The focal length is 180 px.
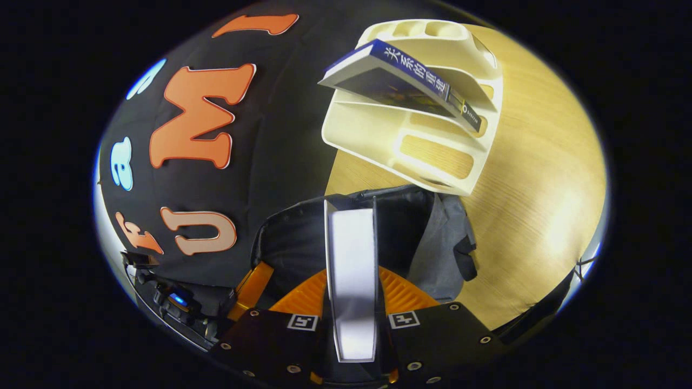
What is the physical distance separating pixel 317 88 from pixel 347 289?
624 mm

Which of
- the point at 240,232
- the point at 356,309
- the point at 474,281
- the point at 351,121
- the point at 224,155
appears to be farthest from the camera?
the point at 240,232

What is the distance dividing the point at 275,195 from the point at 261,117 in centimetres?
33.4

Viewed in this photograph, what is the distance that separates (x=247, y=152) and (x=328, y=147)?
1.000ft

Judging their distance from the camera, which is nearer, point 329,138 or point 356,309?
point 356,309

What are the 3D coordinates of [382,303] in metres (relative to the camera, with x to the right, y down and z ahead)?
(0.021, 0.071, 0.084)

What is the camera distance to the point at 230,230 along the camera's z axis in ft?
1.905

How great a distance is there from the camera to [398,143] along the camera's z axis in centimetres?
36.2

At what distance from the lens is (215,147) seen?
15.36 inches

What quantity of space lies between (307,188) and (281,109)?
1.196 feet

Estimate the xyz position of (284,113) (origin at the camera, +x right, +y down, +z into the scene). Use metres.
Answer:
(-0.202, -0.317, 0.472)

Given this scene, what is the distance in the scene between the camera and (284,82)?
40.1 cm

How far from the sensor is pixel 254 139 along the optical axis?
462 mm

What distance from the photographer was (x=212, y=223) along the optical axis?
0.512 m

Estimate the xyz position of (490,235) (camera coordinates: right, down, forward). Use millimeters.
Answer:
(220, 63, 193)

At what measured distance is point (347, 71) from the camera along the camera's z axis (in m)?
0.152

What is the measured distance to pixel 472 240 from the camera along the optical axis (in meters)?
0.205

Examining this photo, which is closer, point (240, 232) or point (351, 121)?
point (351, 121)

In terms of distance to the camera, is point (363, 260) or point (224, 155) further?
point (224, 155)

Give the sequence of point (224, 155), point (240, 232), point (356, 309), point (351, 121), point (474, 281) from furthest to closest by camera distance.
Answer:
point (240, 232) → point (224, 155) → point (351, 121) → point (474, 281) → point (356, 309)

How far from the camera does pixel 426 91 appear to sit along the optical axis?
0.142m

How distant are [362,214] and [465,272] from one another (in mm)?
229

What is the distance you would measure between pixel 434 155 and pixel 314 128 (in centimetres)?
43.3
